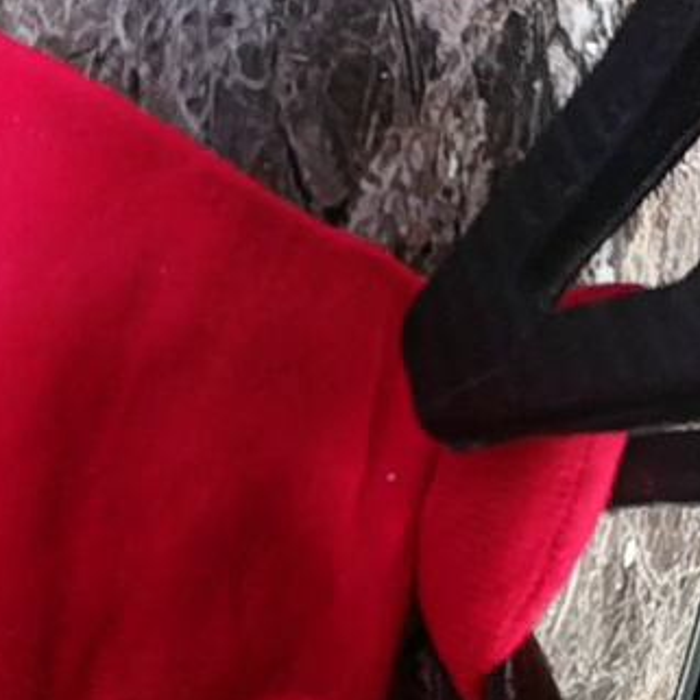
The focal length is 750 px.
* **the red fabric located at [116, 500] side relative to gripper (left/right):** left
